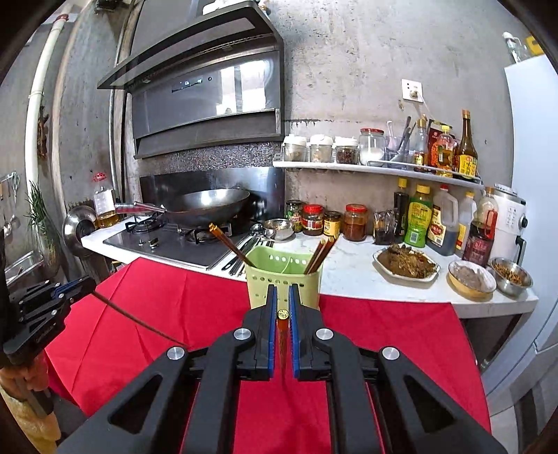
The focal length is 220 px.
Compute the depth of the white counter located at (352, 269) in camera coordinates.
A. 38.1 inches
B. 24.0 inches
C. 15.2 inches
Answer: B.
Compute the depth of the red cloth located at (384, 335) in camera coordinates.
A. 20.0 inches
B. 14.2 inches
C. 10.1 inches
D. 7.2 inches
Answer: B.
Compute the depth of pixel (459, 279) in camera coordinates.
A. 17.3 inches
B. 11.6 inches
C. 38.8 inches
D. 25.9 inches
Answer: A.
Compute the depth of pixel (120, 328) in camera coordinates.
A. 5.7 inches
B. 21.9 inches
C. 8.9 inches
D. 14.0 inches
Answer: D.
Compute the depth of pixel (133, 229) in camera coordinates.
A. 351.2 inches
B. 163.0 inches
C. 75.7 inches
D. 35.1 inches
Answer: D.
